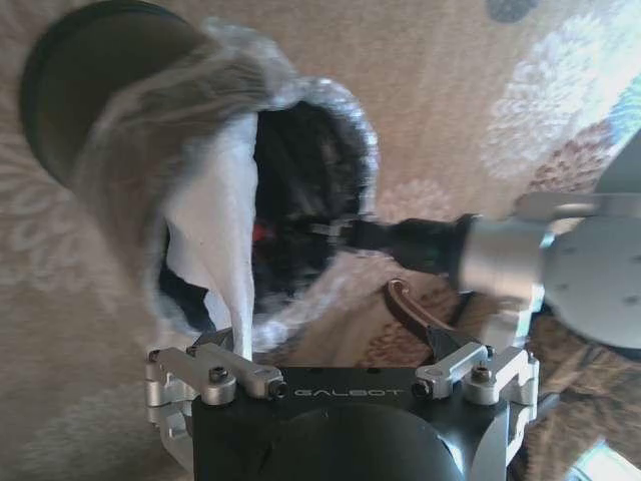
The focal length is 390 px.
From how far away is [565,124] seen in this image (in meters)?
1.233

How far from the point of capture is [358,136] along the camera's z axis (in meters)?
0.324

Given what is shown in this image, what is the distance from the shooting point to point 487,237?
1.020 ft

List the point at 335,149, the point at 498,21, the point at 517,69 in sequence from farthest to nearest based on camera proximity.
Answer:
1. the point at 517,69
2. the point at 498,21
3. the point at 335,149

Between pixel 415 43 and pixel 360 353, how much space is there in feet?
3.482

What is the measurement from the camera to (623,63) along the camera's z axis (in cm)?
118.9

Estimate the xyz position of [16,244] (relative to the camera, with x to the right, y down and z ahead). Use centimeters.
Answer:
(-41.4, 0.2, 53.8)

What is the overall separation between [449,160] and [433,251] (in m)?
0.751

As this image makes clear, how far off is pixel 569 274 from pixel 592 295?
1.9cm

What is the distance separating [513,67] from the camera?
0.923m

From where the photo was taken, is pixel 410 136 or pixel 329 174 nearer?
pixel 329 174

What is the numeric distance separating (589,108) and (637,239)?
1272 millimetres

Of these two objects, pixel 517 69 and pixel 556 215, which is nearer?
pixel 556 215

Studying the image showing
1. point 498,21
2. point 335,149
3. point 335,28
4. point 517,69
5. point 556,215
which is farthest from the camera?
point 517,69

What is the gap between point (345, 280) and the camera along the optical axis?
1.083 metres

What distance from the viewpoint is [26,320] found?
2.011 ft

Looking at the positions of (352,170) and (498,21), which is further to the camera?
(498,21)

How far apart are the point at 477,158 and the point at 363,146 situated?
34.00 inches

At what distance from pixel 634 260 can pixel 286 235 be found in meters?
0.288

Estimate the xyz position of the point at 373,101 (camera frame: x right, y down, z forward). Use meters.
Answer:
(0.111, -0.272, 0.754)

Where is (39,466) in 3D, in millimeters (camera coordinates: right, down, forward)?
(-585, 475, 825)

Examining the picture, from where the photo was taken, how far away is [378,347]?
150.3cm

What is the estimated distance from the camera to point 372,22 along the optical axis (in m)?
0.646
